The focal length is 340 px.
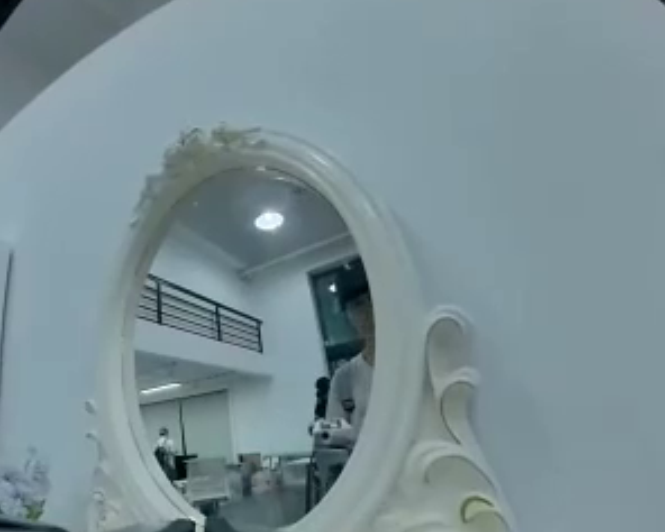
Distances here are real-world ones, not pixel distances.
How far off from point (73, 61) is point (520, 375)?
204.62 inches

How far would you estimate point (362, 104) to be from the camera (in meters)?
0.521

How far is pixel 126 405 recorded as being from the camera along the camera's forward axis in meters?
0.479

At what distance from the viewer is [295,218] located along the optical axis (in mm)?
503

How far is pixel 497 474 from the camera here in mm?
293

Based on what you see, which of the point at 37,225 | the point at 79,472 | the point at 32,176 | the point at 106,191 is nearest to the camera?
the point at 79,472

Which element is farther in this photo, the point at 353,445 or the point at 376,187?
the point at 376,187

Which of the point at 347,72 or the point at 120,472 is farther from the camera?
the point at 347,72

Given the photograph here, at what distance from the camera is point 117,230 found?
26.05 inches

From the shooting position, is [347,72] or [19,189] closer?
[347,72]

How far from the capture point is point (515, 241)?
1.266 feet

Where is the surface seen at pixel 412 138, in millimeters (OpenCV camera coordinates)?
(108, -167, 474)

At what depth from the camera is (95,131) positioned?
2.931 ft

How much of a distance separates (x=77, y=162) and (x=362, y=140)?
91.0 centimetres

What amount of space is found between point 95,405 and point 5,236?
3.820 feet

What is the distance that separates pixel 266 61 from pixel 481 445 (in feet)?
2.317

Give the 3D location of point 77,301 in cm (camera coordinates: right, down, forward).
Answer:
(-58.5, 5.8, 64.4)

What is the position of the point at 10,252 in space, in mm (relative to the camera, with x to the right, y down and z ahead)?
(-1198, -132, 941)

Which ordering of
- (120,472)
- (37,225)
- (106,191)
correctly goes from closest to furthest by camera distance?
(120,472), (106,191), (37,225)

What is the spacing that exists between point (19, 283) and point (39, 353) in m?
0.378

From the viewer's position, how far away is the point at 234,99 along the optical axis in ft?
2.088

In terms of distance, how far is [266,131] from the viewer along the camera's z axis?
1.711ft

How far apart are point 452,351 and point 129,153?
81.4 centimetres
